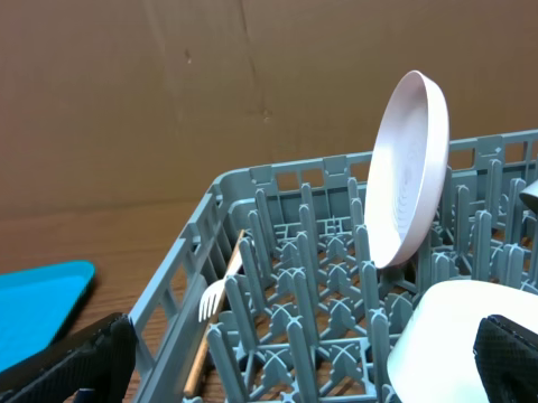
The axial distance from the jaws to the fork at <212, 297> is 18.3 centimeters.
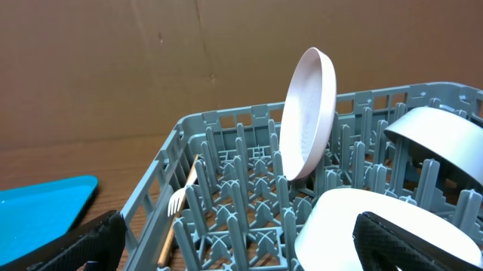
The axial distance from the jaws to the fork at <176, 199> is 18.4 centimeters.
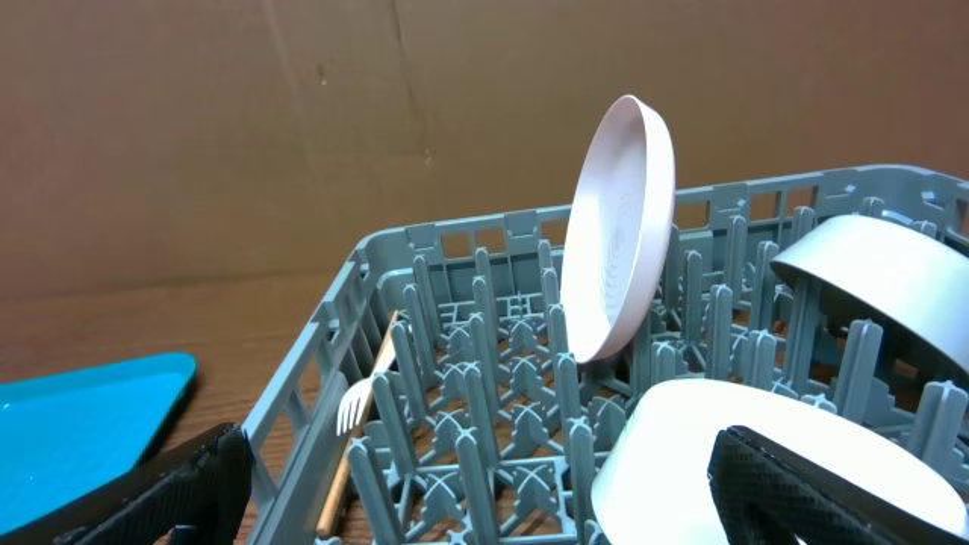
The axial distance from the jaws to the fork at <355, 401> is 18.3 centimeters.
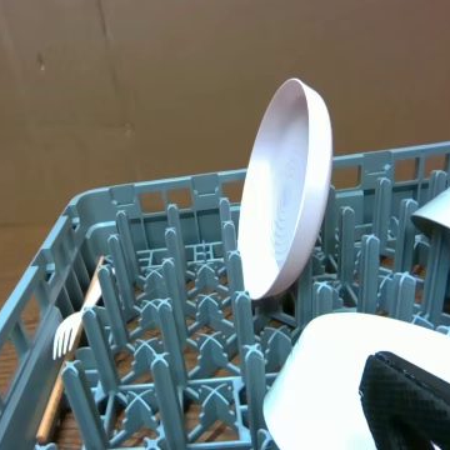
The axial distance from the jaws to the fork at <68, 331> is 18.3 centimeters.
